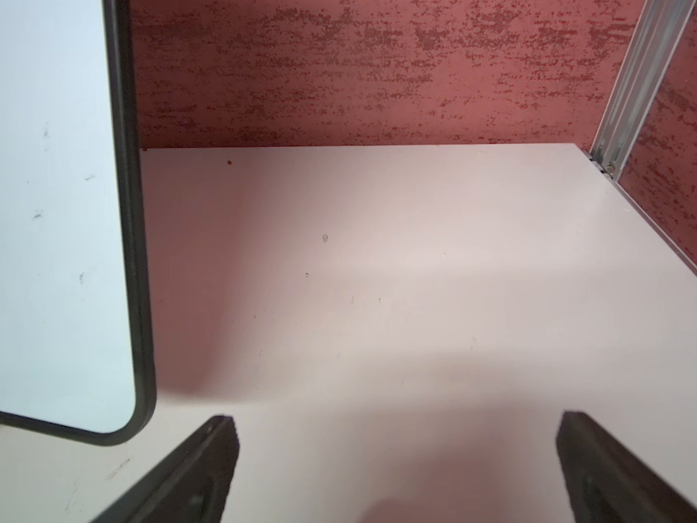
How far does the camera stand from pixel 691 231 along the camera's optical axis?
1.039 feet

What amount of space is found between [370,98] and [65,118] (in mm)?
350

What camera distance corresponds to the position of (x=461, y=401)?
0.200 m

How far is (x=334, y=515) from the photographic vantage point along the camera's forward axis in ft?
0.565

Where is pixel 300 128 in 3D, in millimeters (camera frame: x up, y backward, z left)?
(163, -453, 60)

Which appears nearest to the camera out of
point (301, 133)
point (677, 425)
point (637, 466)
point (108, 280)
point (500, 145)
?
point (637, 466)

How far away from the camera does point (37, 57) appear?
12.2 cm

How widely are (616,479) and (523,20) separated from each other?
1.410 ft

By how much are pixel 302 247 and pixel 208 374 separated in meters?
0.119

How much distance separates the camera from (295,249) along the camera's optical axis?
31.1 centimetres

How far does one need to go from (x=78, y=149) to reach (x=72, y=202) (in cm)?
1.7

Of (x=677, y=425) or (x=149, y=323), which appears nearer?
(x=149, y=323)

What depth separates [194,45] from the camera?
40.0 cm

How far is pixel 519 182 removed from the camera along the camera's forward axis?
1.168 feet

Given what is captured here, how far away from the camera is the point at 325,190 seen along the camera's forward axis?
0.373 meters

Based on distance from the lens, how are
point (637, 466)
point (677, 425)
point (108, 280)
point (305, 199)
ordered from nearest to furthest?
point (637, 466) < point (108, 280) < point (677, 425) < point (305, 199)

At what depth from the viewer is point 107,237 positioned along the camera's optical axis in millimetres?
132

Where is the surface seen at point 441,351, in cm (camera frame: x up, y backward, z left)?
(-5.5, -22.5, -6.3)

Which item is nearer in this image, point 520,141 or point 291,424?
point 291,424

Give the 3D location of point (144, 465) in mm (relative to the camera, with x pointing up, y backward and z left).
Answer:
(-99, -201, 104)

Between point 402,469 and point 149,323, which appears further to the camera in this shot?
point 402,469

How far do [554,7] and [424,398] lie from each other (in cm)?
40.3

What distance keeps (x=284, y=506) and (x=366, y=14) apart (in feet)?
1.341
